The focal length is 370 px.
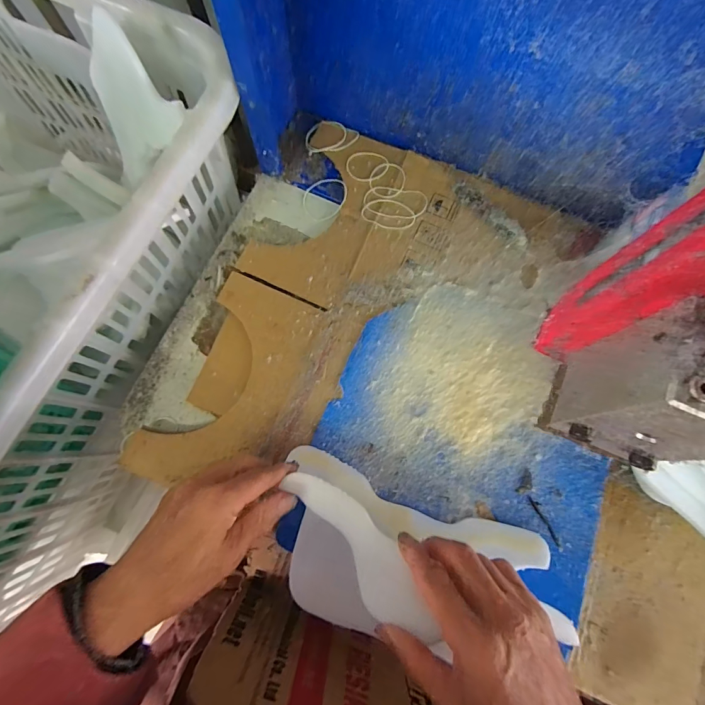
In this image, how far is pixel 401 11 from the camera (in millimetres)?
353

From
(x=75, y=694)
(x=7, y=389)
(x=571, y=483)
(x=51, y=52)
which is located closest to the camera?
(x=75, y=694)

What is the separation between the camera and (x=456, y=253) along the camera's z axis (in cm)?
46.1

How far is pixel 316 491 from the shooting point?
32.2 centimetres

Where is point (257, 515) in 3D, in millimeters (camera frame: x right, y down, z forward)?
(-73, 126, 290)

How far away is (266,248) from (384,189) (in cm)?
16.9

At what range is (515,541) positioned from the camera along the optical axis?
0.37m

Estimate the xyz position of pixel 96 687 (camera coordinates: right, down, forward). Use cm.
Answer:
(-15.3, 20.0, 22.4)

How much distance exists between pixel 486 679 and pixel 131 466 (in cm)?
35.4

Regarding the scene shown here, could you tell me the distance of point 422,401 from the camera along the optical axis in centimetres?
40.9

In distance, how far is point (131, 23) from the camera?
1.325 feet

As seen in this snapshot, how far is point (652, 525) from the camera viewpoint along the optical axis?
38.4 cm

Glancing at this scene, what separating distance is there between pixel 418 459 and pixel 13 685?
0.33 metres

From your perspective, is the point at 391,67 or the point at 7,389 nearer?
the point at 7,389

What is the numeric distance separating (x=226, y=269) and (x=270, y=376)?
0.15 m

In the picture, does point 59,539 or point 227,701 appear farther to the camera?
point 59,539

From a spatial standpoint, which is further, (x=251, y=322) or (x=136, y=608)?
(x=251, y=322)

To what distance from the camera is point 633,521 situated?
38.5 centimetres

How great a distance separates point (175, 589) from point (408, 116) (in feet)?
1.70

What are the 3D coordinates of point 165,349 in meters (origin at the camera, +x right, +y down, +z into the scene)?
(-0.216, -0.003, 0.433)

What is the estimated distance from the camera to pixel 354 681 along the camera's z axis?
0.36 metres

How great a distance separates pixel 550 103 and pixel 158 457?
0.53 meters

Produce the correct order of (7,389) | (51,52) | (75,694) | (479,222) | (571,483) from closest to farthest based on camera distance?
(75,694) → (7,389) → (571,483) → (479,222) → (51,52)
